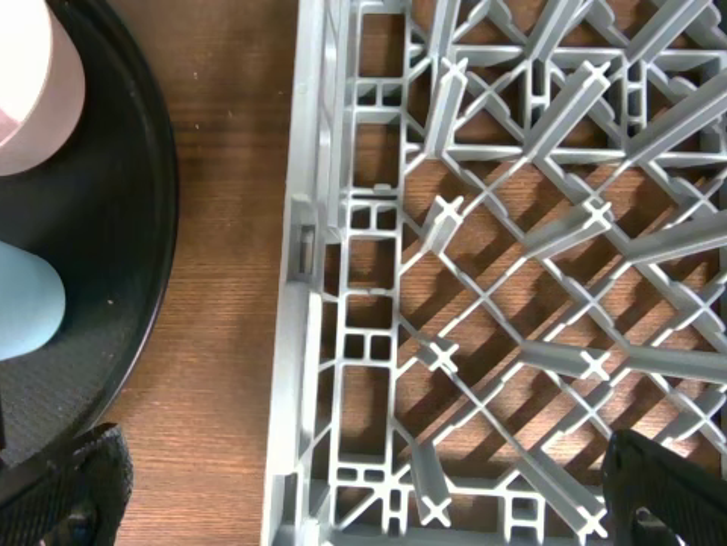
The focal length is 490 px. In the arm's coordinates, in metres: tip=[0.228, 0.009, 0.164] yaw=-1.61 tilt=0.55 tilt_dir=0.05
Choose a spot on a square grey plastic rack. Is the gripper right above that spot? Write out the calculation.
Square grey plastic rack: pixel (671, 84)
Spot straight below the gripper: (377, 375)
Error right in the image ≈ 0.156 m
Error up in the image ≈ 0.154 m
Image right, in the arm's axes = (cos(yaw), sin(yaw)) = (cos(-1.61), sin(-1.61)) = (-0.039, -0.999)
Image up, in the arm's axes = (-sin(yaw), cos(yaw)) = (0.999, -0.039)
Move = error right × image right + error up × image up = 0.156 × (-0.039, -0.999) + 0.154 × (0.999, -0.039) = (0.148, -0.162) m
Goal = tip + move = (0.228, 0.009) + (0.148, -0.162) = (0.376, -0.153) m
Distance to move = √(0.148² + (-0.162)²) = 0.219 m
Lined up (within 0.02 m)? 0.219 ≥ 0.02, so no
